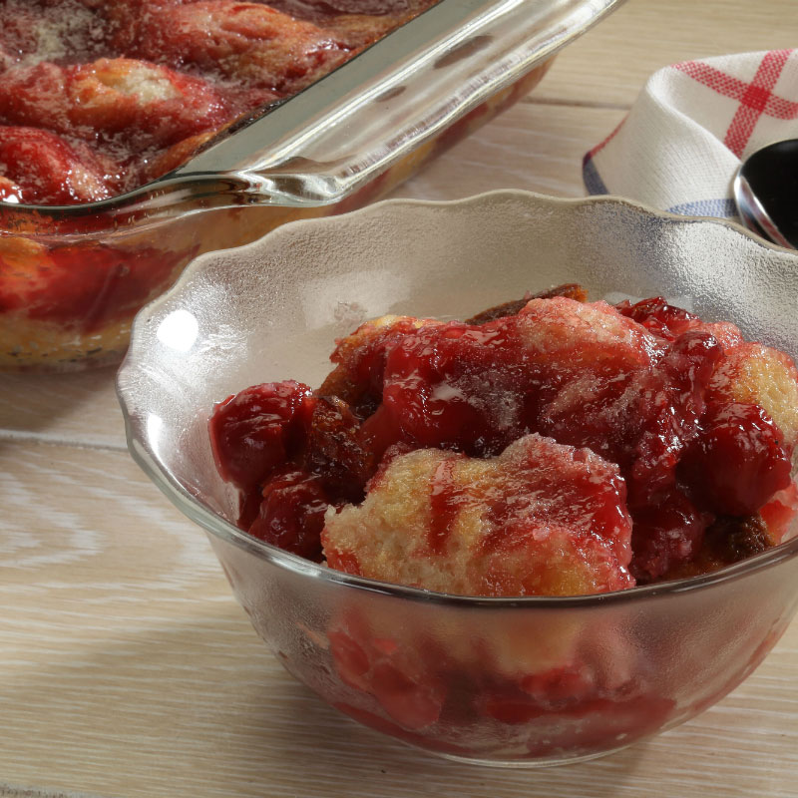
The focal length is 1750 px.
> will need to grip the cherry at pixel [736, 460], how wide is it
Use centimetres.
2 centimetres
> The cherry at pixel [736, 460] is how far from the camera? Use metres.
0.31 metres
